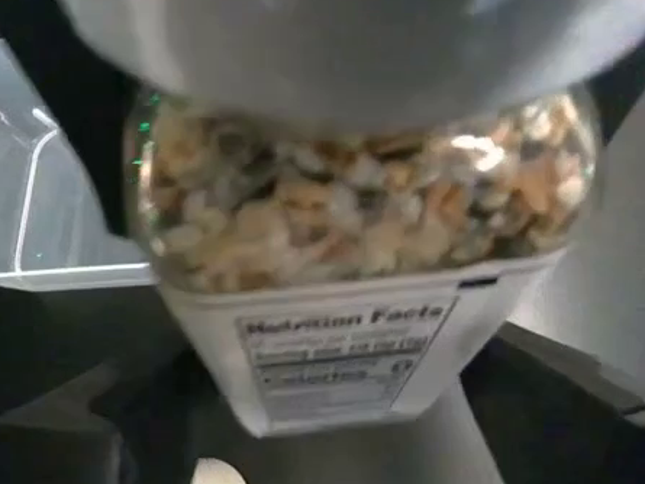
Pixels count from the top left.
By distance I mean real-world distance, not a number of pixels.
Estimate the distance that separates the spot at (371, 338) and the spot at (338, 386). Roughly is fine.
They're about 21 millimetres apart.
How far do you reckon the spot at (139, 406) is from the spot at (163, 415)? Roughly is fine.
My estimate is 9 millimetres.
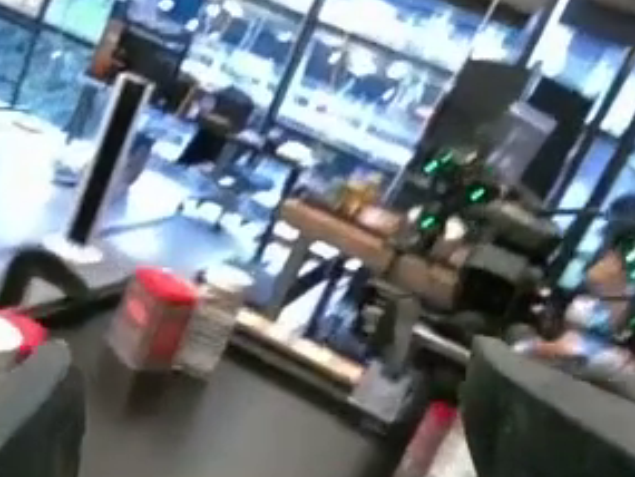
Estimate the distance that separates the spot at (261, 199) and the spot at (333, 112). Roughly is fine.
They're about 710 millimetres apart.
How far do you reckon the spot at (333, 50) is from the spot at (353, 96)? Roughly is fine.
My estimate is 317 millimetres.
